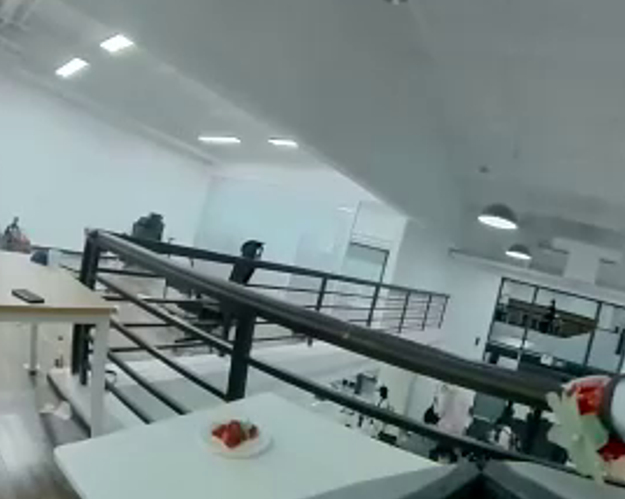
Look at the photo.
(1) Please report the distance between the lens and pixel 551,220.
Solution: around 206.3 in
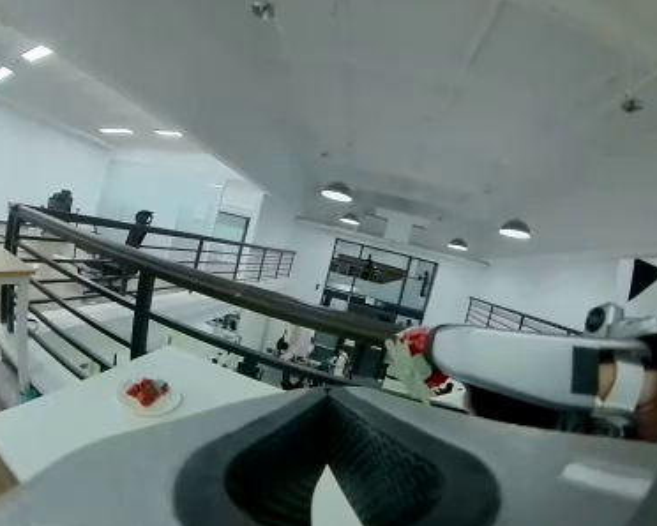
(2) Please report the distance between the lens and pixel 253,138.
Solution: around 156.5 in
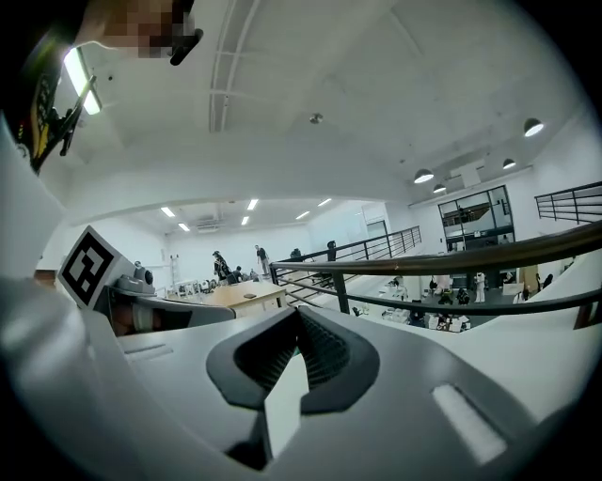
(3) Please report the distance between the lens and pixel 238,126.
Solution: around 82.3 in
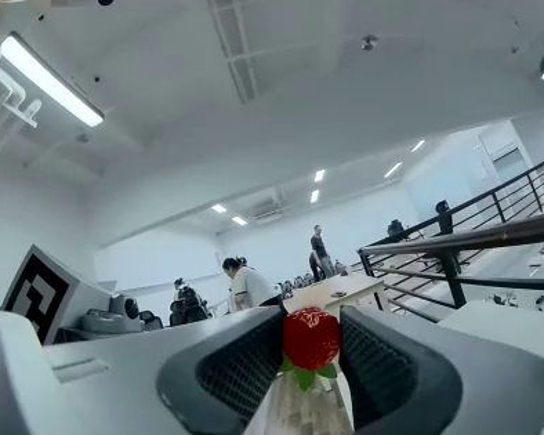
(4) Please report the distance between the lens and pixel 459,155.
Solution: around 163.0 in
